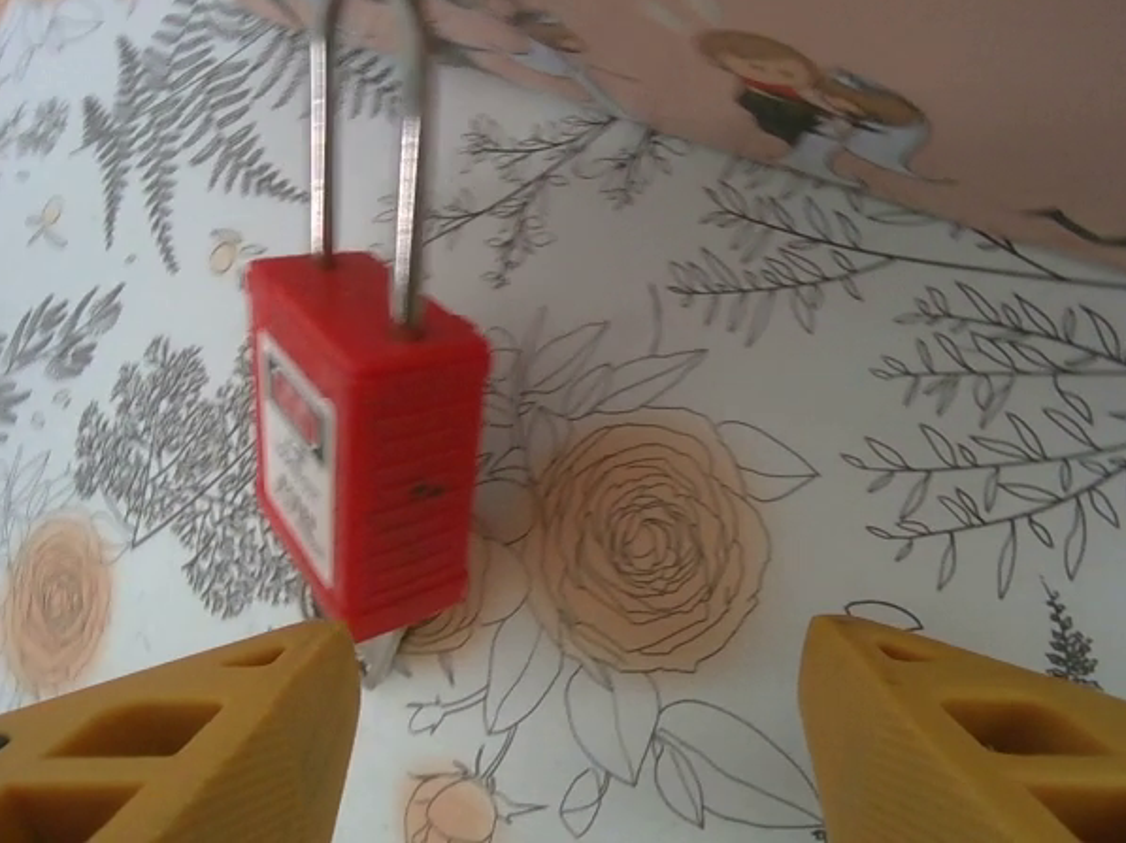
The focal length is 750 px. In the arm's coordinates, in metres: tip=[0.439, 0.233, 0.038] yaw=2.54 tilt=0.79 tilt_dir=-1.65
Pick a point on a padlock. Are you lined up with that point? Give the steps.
Padlock: at (370, 380)
Where the gripper would land, going straight down: (645, 639)
Error right in the picture ~ -0.016 m
Error up in the picture ~ 0.034 m
Picture right, in the arm's axes = (cos(yaw), sin(yaw)) = (cos(2.54), sin(2.54)) = (-0.824, 0.566)
Picture up, in the arm's axes = (-sin(yaw), cos(yaw)) = (-0.566, -0.824)
Move = error right * picture right + error up * picture up = -0.016 * (-0.824, 0.566) + 0.034 * (-0.566, -0.824) = (-0.006, -0.037) m
Target = tip + move = (0.439, 0.233) + (-0.006, -0.037) = (0.433, 0.196) m
Length of the move = sqrt((-0.006)**2 + (-0.037)**2) = 0.037 m
Lined up (within 0.02 m)? 0.037 >= 0.02, so no
